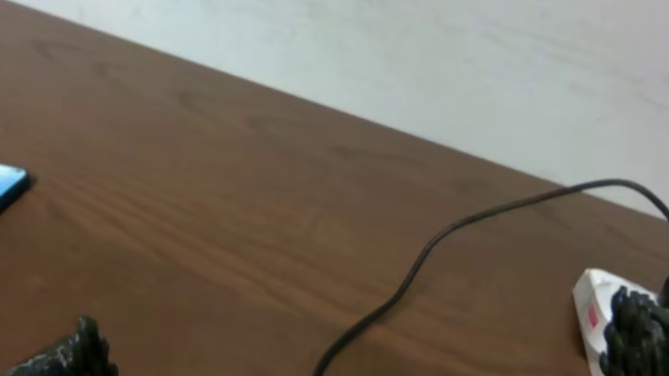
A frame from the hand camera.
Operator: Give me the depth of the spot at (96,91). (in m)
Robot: I'd estimate 0.534 m.
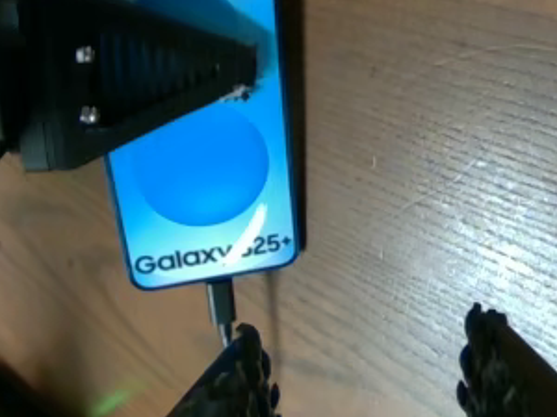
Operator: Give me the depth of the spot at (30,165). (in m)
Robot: I'd estimate 0.218 m.
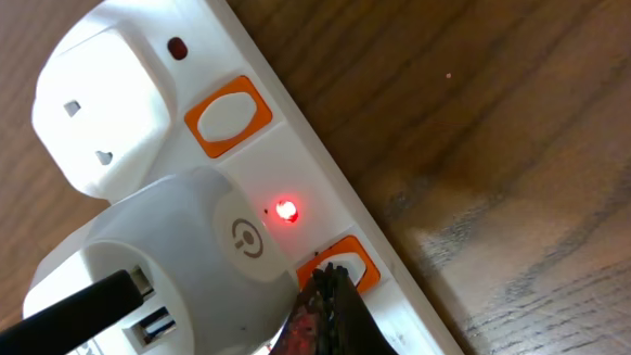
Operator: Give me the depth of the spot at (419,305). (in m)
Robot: I'd estimate 0.107 m.
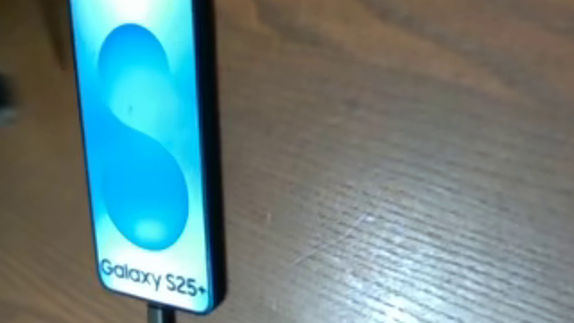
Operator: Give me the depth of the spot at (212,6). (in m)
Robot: I'd estimate 0.242 m.
